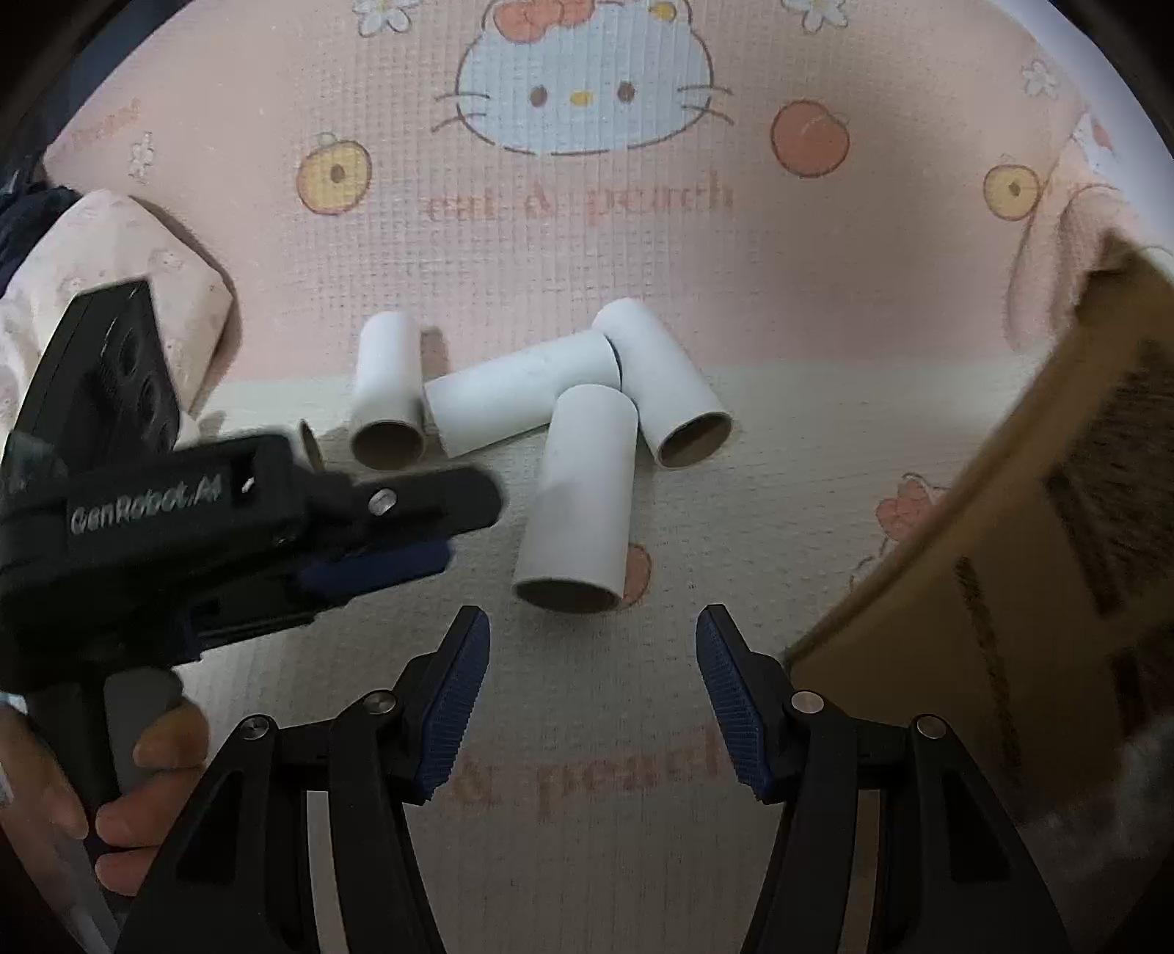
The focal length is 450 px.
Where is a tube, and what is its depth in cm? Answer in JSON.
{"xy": [572, 558], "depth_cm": 16.5}
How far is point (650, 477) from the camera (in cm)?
23.3
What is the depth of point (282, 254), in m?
0.263
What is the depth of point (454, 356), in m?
0.290
